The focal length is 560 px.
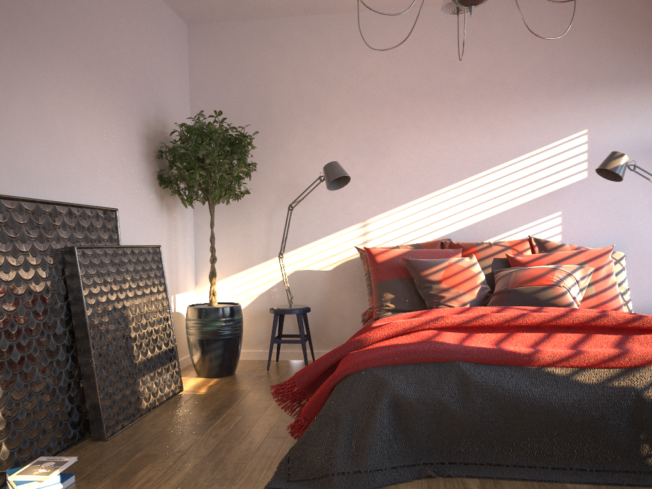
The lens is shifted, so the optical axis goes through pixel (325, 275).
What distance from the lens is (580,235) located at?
4.52 metres

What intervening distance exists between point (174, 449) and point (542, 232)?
3.29 meters

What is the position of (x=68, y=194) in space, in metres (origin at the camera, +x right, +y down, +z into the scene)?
(-1.42, -0.45, 3.11)

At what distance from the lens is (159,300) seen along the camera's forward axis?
377 centimetres

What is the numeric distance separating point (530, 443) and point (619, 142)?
3.07 m

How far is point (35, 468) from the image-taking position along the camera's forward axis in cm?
232

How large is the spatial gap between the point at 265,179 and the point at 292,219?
41cm

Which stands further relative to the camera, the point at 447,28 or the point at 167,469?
the point at 447,28

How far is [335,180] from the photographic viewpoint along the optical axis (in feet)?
13.9

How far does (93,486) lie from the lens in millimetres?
2365

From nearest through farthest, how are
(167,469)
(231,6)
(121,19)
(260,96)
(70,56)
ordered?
(167,469), (70,56), (121,19), (231,6), (260,96)

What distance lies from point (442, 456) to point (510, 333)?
688 millimetres

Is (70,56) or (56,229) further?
(70,56)

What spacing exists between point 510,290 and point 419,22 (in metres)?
2.39

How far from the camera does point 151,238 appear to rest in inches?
163

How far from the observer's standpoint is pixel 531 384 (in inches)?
94.8

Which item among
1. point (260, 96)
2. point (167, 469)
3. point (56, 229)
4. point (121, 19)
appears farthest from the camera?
point (260, 96)

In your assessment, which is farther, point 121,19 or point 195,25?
point 195,25

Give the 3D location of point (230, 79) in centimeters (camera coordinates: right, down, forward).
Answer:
(-82, -168, 484)

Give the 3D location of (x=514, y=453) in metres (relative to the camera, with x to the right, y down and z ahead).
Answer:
(0.80, 0.76, 2.40)

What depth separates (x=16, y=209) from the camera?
8.46ft

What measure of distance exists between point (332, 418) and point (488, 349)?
760mm

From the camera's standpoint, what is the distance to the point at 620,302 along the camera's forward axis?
3.75 m
